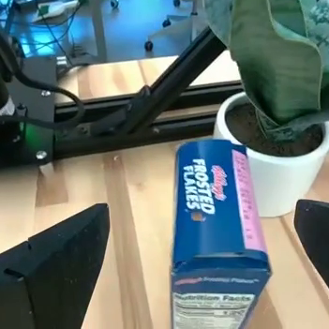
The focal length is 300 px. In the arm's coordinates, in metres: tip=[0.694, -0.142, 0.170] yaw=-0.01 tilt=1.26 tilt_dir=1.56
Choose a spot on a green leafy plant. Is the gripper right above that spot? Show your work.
Green leafy plant: pixel (310, 49)
Spot straight below the gripper: (198, 254)
Error right in the image ≈ 0.058 m
Error up in the image ≈ 0.077 m
Image right, in the arm's axes = (cos(yaw), sin(yaw)) = (cos(-0.01), sin(-0.01)) = (1.000, -0.010)
Image up, in the arm's axes = (-sin(yaw), cos(yaw)) = (0.010, 1.000)
Move = error right · image right + error up · image up = 0.058 · (1.000, -0.010) + 0.077 · (0.010, 1.000) = (0.059, 0.076) m
New position = tip + move = (0.694, -0.142) + (0.059, 0.076) = (0.753, -0.066) m
Length of the move = √(0.059² + 0.076²) = 0.096 m
Lined up (within 0.02 m)? 0.096 ≥ 0.02, so no
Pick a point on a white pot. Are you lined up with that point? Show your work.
White pot: pixel (284, 156)
Spot straight below the gripper: (198, 254)
Error right in the image ≈ 0.083 m
Error up in the image ≈ 0.130 m
Image right, in the arm's axes = (cos(yaw), sin(yaw)) = (cos(-0.01), sin(-0.01)) = (1.000, -0.010)
Image up, in the arm's axes = (-sin(yaw), cos(yaw)) = (0.010, 1.000)
Move = error right · image right + error up · image up = 0.083 · (1.000, -0.010) + 0.130 · (0.010, 1.000) = (0.084, 0.129) m
New position = tip + move = (0.694, -0.142) + (0.084, 0.129) = (0.778, -0.013) m
Length of the move = √(0.084² + 0.129²) = 0.154 m
Lined up (within 0.02 m)? 0.154 ≥ 0.02, so no
